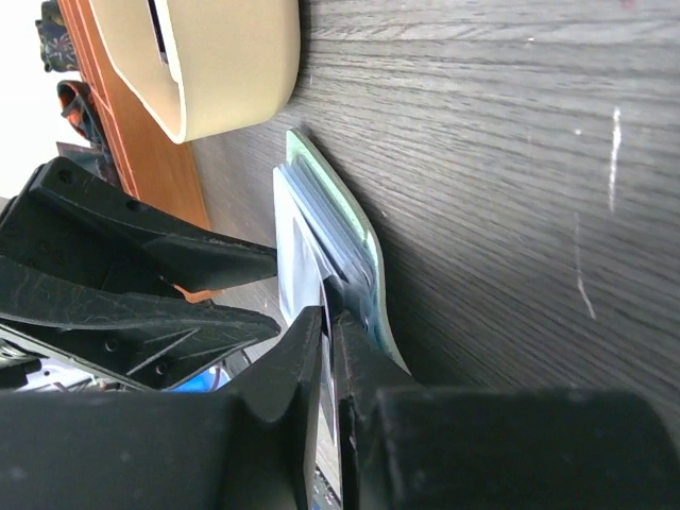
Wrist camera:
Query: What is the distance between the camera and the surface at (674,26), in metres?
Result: 0.062 metres
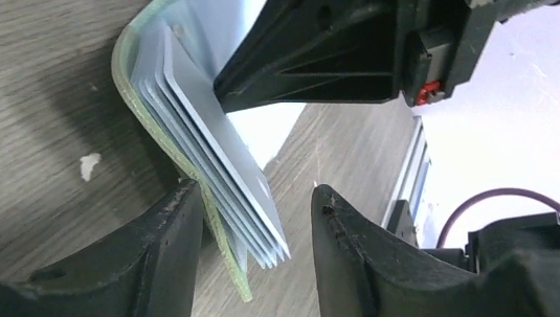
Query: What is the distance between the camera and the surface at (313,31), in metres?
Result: 0.153 metres
